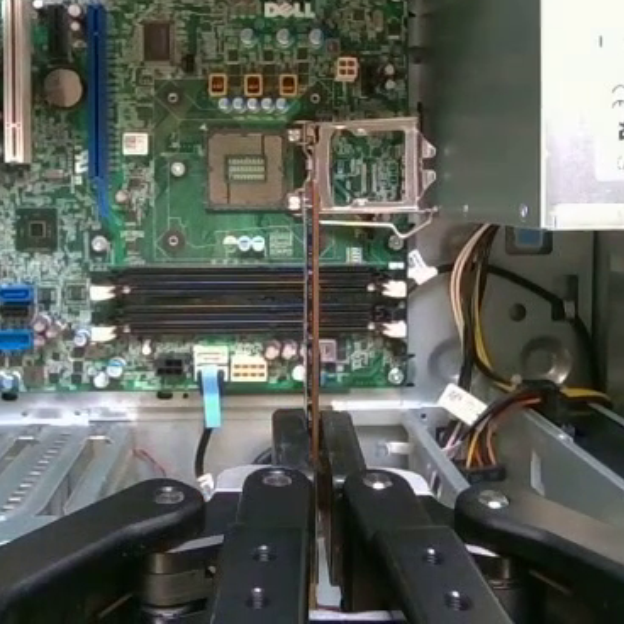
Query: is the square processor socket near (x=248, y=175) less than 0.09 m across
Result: Yes
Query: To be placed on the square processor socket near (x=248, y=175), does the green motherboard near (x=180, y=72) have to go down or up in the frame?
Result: Down
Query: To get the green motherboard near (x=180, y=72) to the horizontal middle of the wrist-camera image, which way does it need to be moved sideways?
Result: Right
